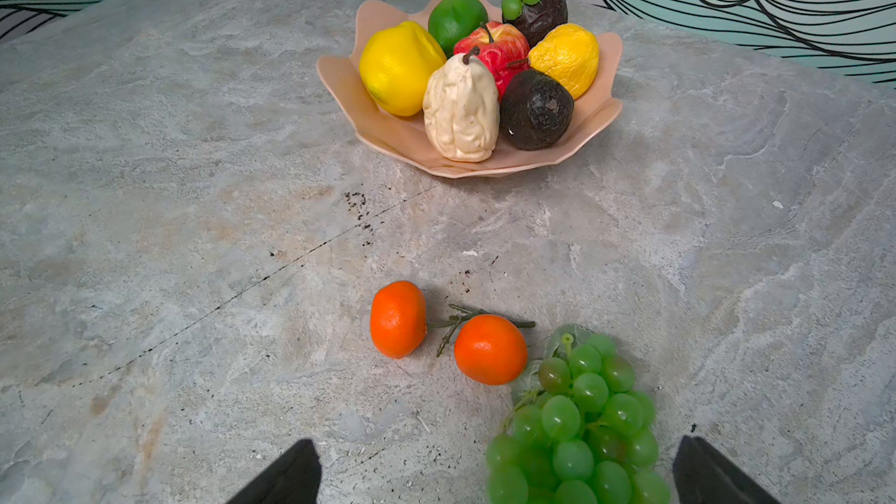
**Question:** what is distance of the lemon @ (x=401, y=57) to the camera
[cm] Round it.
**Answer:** 28 cm.

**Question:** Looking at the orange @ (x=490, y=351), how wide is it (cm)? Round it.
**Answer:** 4 cm.

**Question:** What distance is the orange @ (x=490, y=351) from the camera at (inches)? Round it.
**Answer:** 8 in.

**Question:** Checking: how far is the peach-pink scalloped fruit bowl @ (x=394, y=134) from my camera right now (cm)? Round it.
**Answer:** 30 cm.

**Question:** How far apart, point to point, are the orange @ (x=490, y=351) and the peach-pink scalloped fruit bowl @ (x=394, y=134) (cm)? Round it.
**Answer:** 20 cm.

